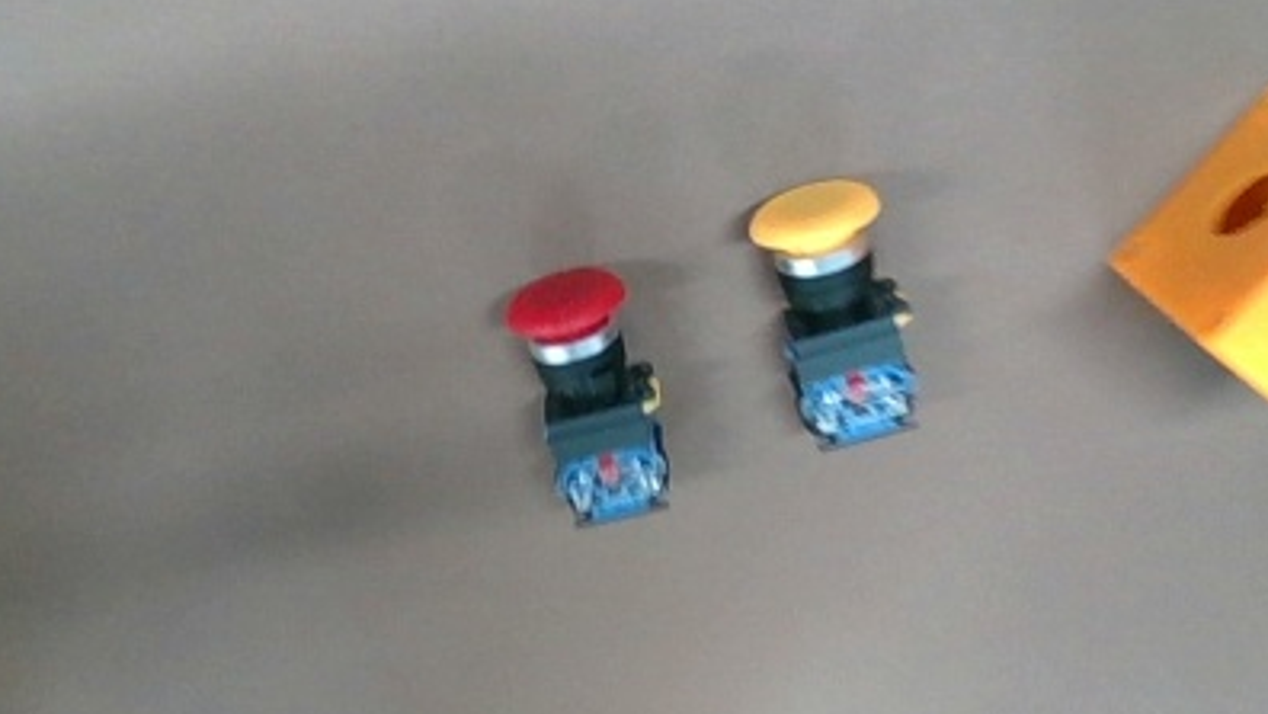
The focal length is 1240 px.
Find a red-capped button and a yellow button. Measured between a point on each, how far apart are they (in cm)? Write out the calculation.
Red-capped button: pixel (565, 305), depth ~ 37.9 cm
Yellow button: pixel (808, 222), depth ~ 35.9 cm
Gap in the image plane ~ 7.4 cm
Depth gap = 37.9 - 35.9 = 2.0 cm
Distance = sqrt(gap in the image plane**2 + depth gap**2) = sqrt(7.4**2 + 2.0**2) = 7.7 cm
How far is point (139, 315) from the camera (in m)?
0.406
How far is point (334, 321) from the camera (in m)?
0.406
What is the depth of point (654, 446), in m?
0.398
